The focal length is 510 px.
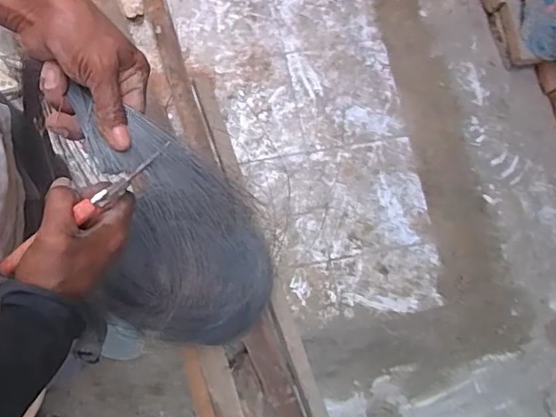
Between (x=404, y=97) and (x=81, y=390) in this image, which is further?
(x=404, y=97)

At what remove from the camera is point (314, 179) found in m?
1.42

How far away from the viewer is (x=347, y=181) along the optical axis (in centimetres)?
142.5

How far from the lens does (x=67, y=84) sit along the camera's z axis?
0.38 metres

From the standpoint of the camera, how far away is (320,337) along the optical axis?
137.2 centimetres

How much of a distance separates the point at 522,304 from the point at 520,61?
2.115ft

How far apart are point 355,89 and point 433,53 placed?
0.837ft

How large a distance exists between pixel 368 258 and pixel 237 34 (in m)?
0.71

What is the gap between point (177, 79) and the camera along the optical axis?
129.8 centimetres

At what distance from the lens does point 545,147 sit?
149.3cm

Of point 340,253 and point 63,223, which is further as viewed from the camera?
point 340,253

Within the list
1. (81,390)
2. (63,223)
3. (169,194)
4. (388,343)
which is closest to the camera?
(63,223)

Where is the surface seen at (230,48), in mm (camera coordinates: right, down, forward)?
(-137, -455, 1408)

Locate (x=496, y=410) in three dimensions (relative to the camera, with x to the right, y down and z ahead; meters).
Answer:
(0.532, 0.491, 1.428)

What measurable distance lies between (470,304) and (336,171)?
47.9 cm

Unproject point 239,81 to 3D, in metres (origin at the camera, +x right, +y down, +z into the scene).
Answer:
(-0.109, -0.358, 1.406)

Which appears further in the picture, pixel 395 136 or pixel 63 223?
pixel 395 136

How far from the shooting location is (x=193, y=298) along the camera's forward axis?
3.765 feet

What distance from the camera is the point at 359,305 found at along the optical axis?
4.600ft

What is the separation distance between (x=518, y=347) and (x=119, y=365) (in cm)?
100.7

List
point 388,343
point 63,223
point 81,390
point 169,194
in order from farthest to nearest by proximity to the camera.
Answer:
point 388,343 > point 81,390 > point 169,194 > point 63,223

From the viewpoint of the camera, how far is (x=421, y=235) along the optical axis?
1441 mm

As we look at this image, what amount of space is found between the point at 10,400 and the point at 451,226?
127.0cm
